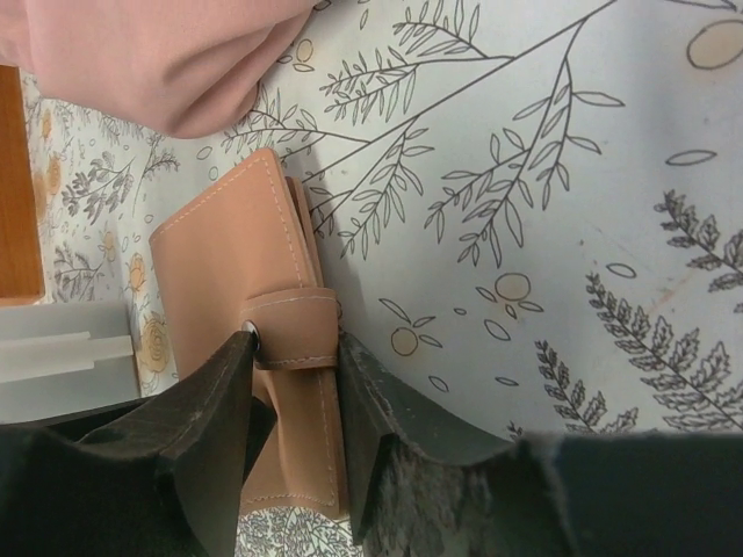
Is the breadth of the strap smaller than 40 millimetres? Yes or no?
yes
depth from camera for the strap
The strap sits about 138 millimetres away.
